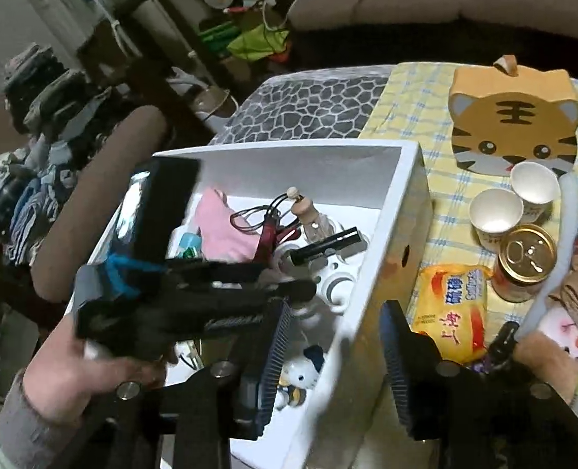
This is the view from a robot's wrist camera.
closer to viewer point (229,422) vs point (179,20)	point (229,422)
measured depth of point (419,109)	39.0 cm
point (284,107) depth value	54.5 cm
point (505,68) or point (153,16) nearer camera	point (505,68)
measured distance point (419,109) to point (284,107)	25.0 cm
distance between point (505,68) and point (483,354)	25.0 cm
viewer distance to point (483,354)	18.0 cm
